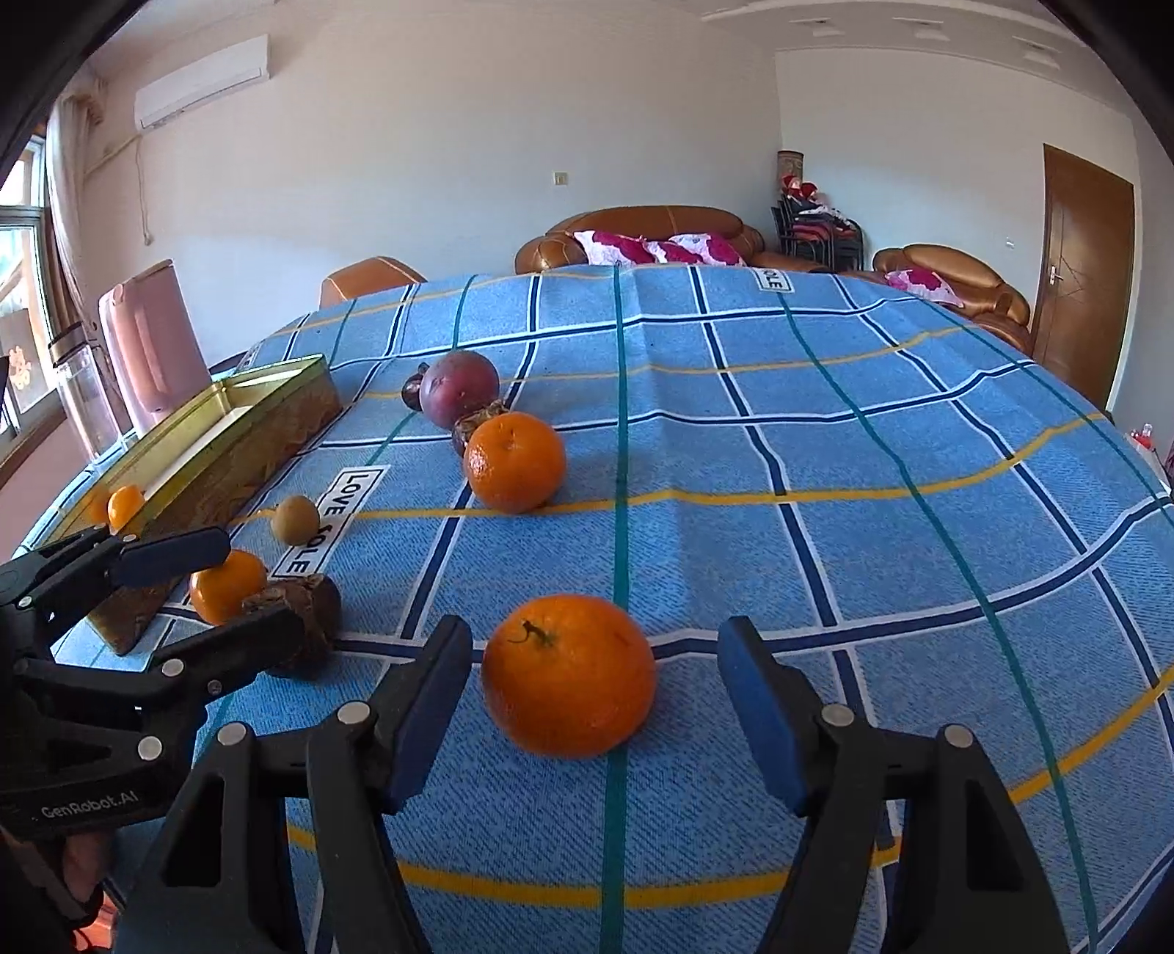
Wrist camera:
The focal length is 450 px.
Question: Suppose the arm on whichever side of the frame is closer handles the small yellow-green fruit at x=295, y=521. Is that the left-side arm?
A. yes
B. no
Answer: A

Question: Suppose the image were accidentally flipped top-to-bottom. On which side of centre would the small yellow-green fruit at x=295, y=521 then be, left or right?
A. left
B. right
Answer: A

